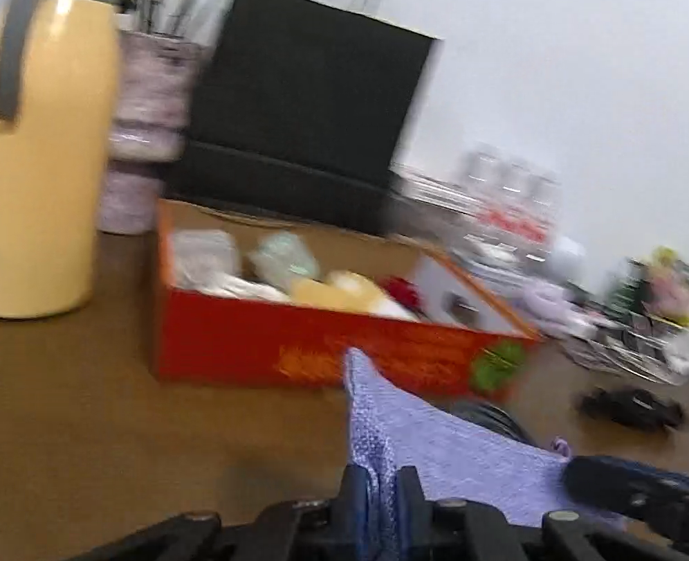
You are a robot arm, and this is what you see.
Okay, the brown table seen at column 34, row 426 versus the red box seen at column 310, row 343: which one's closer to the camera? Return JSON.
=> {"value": "brown table"}
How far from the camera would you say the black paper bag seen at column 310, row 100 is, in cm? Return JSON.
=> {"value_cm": 57.6}
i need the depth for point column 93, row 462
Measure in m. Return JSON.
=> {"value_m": 0.251}
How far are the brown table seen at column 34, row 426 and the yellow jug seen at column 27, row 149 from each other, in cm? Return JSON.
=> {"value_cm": 19.1}
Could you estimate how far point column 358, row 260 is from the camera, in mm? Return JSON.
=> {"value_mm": 596}
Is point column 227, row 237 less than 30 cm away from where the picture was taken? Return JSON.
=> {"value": false}
